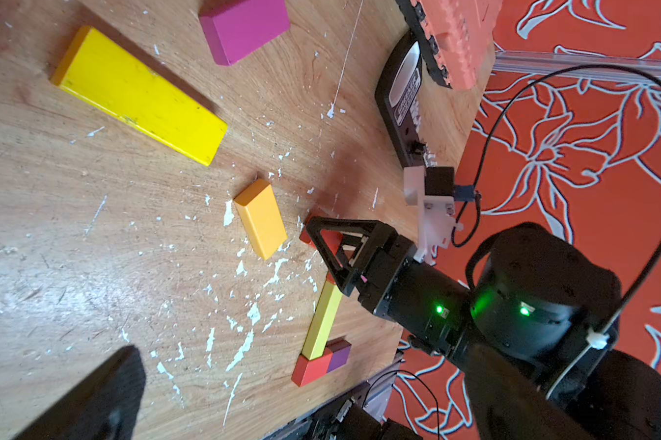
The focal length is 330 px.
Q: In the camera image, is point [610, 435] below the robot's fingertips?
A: yes
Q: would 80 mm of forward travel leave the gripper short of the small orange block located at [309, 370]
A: yes
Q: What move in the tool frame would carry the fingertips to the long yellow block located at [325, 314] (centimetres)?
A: right: 2.7 cm; down: 23.1 cm; forward: 22.2 cm
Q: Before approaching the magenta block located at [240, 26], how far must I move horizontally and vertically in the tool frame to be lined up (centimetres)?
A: left: 3.9 cm; up: 7.3 cm
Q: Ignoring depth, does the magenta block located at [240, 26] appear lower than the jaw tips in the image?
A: no
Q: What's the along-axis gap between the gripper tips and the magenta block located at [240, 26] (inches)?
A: about 6.3 in
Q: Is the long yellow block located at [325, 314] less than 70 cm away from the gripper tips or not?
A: yes
